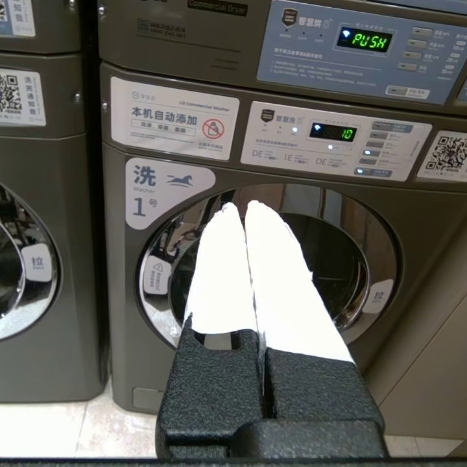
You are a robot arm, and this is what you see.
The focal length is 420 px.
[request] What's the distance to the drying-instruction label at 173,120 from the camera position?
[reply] approximately 64 centimetres
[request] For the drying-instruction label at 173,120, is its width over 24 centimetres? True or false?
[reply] false
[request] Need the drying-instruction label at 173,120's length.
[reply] approximately 19 centimetres
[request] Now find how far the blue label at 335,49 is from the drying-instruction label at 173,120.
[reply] approximately 25 centimetres
